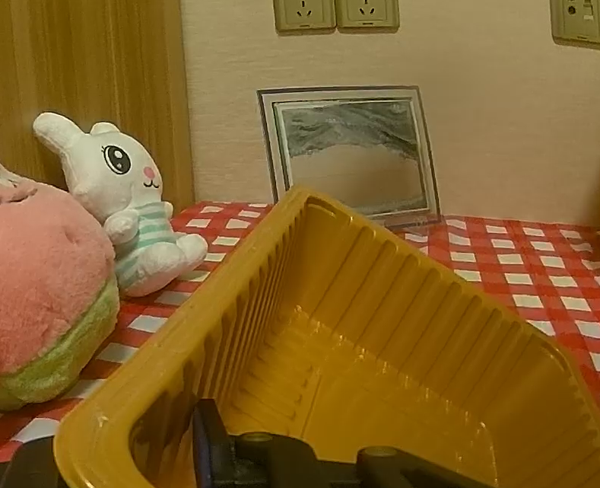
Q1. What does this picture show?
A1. A yellow plastic tray is close to the camera over a table with a red and white checked cloth, with plush toys on the left and a framed sand-like picture standing near the wall.

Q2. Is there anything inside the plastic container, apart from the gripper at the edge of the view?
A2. No, the visible part of its inside looks empty.

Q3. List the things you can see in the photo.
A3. Yellow tray, white rabbit plush, pink and green plush, framed picture, checked tablecloth, wall sockets, black gripper parts

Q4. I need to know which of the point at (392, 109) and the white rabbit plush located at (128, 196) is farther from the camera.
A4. the point at (392, 109)

